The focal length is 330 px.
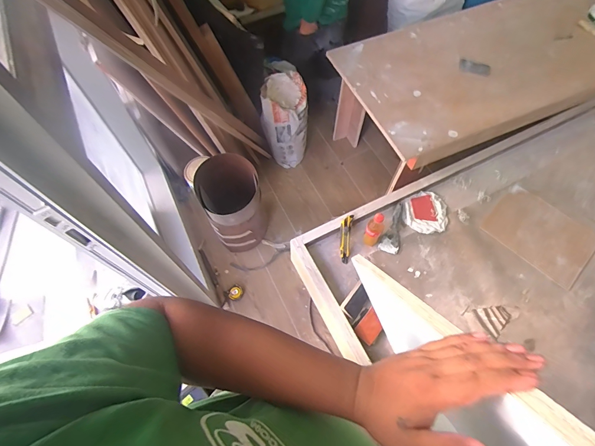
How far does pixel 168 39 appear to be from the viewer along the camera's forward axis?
3.292 feet

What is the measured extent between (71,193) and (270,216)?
119.6 cm

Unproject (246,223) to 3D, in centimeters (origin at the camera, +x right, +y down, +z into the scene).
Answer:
(-21.1, 0.1, 136.5)

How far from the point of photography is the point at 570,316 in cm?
107.7

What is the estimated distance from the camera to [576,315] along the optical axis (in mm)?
1079

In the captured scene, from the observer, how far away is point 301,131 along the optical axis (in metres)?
1.64

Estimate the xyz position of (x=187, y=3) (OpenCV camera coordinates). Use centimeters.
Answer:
(-35.4, -70.8, 106.1)

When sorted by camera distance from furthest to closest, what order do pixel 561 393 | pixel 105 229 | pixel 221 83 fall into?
pixel 221 83 > pixel 561 393 > pixel 105 229

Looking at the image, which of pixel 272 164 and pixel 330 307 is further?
pixel 272 164

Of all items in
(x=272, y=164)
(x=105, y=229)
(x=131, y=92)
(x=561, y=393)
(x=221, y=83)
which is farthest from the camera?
(x=272, y=164)

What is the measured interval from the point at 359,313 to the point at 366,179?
2.762 ft

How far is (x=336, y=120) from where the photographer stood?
5.599 feet

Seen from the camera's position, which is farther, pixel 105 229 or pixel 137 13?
pixel 137 13

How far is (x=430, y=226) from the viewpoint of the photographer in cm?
121.3

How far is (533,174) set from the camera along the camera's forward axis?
1330mm

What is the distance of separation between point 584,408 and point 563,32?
1.48 m

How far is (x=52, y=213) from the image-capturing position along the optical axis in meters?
0.52

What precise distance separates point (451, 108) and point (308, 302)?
3.151 feet

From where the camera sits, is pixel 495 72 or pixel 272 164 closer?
pixel 495 72

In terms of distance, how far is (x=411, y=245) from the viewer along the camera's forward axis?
119.4 cm

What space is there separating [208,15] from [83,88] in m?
0.50

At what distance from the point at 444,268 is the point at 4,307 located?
1.97 m

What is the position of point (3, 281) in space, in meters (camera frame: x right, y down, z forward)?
(-1.459, 0.289, 1.637)
